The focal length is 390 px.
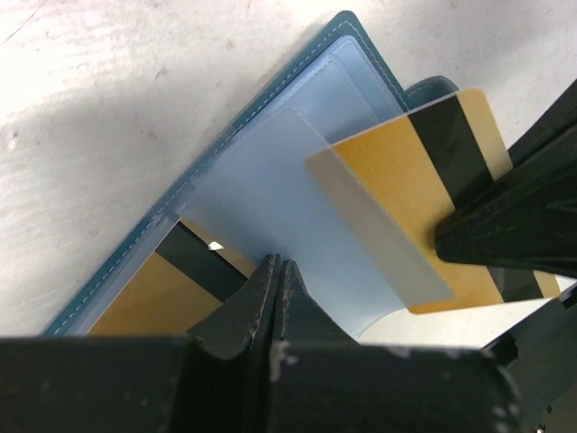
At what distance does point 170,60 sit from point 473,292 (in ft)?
0.422

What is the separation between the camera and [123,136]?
0.123 metres

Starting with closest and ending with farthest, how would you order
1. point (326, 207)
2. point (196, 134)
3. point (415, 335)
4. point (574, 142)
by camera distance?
point (574, 142) < point (196, 134) < point (326, 207) < point (415, 335)

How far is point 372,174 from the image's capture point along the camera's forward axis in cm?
11.5

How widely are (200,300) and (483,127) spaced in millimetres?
110

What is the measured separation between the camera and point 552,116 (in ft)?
0.328

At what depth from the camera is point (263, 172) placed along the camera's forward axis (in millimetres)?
146

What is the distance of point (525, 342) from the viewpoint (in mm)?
265

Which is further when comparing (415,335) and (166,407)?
(415,335)

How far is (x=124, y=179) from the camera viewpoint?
0.413 ft

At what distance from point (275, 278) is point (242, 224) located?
34 millimetres

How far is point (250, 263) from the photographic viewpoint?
153 mm

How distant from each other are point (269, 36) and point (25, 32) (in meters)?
0.073

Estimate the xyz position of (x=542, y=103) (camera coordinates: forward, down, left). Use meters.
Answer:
(0.211, -0.062, -0.139)

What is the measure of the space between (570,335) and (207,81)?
316 mm

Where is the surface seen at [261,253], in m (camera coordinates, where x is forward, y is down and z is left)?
(0.153, 0.014, 0.011)

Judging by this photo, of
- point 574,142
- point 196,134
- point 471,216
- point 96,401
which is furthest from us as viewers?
point 196,134

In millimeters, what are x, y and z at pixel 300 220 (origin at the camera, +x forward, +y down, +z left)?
(154, 2, -5)

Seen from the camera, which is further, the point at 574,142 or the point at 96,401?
the point at 574,142

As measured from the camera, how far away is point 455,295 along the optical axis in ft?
0.459

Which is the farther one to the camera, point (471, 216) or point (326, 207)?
point (326, 207)

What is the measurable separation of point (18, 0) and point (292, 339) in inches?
4.45

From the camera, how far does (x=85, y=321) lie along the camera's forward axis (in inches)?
5.11
